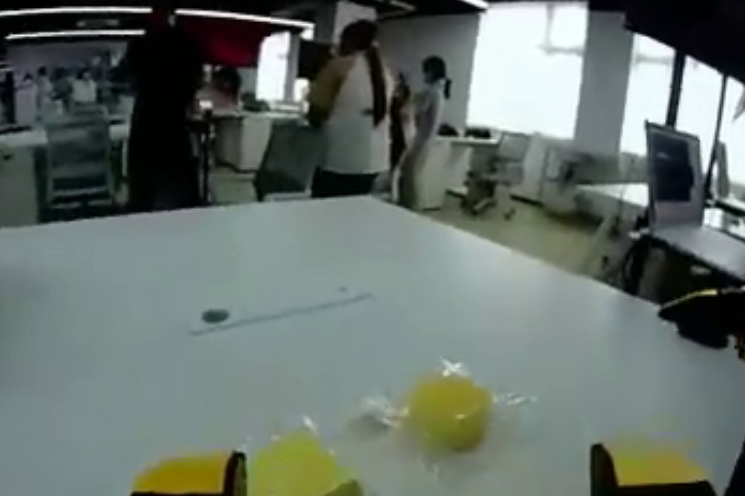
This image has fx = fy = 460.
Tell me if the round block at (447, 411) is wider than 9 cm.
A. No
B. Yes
A
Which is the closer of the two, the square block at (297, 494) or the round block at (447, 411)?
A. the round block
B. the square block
B
